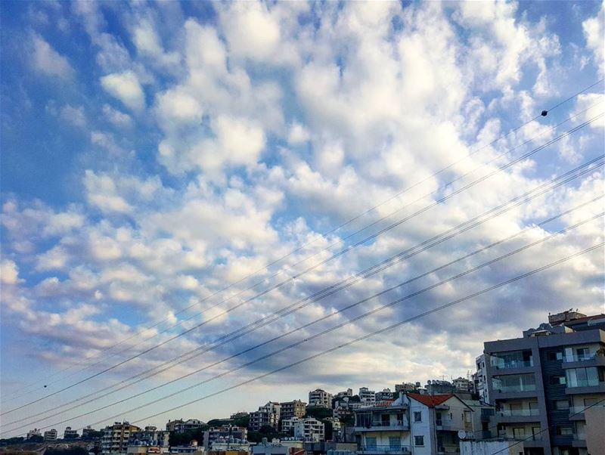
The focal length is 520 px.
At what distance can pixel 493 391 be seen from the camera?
64500 mm

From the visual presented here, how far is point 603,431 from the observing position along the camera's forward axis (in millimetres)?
33375

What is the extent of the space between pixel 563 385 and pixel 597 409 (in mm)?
28441

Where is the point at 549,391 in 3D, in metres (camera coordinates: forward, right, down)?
(60.62, 28.83, 19.20)

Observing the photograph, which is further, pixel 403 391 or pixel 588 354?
pixel 403 391

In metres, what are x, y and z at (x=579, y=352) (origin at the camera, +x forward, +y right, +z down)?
(59.88, 31.96, 14.43)

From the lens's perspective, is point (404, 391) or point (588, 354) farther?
point (404, 391)

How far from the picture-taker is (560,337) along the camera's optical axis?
202ft

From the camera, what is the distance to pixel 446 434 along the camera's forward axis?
64688 mm

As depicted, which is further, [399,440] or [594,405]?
[399,440]

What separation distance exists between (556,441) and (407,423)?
56.3ft

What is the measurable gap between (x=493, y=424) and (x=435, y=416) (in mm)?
7001

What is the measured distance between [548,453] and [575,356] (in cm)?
1130

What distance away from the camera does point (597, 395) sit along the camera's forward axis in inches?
2250

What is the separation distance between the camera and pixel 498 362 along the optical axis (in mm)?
65312

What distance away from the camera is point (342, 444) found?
78688mm

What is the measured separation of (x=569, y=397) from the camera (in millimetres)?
58656

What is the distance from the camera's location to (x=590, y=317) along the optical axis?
79438mm

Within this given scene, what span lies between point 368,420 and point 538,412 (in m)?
21.8

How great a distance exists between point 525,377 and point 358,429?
76.3 ft

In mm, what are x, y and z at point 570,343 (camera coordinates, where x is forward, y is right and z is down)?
(60531, 31251, 13532)
